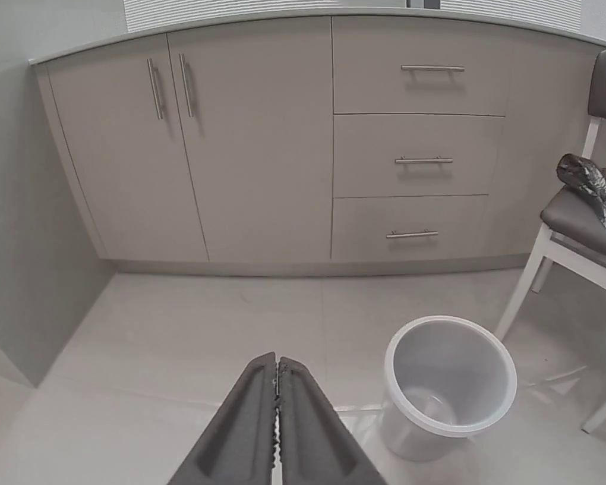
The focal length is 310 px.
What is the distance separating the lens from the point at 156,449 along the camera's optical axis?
574 millimetres

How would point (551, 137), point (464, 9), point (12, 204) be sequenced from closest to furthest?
point (12, 204)
point (551, 137)
point (464, 9)

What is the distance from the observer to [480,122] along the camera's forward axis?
681 millimetres

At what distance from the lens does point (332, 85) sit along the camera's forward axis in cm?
63.5

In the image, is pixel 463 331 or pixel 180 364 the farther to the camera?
pixel 180 364

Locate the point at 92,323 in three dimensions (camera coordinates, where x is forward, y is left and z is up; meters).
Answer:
(0.850, 0.668, -0.279)

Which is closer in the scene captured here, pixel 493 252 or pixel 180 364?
pixel 180 364

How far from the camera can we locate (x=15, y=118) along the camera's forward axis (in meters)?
0.524

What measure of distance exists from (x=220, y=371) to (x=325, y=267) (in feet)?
1.527

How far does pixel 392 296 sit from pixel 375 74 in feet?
2.157

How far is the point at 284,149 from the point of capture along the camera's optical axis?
28.61 inches

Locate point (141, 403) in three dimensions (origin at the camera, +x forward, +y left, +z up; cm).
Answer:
(66.1, 38.8, -41.0)

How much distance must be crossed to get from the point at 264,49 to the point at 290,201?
38.9cm

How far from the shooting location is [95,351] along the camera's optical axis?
765mm

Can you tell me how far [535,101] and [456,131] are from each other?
240mm

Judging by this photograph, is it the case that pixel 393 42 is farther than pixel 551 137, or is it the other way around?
pixel 551 137

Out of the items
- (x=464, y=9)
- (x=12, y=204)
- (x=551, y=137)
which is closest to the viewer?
(x=12, y=204)

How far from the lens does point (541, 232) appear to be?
0.545 meters

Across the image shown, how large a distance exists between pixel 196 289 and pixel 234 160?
48.6cm

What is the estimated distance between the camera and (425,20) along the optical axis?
543 mm

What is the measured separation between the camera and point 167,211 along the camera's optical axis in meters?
0.829

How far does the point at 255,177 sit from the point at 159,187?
0.276 meters

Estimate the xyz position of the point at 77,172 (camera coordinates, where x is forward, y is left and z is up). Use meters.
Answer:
(0.744, 0.663, 0.193)
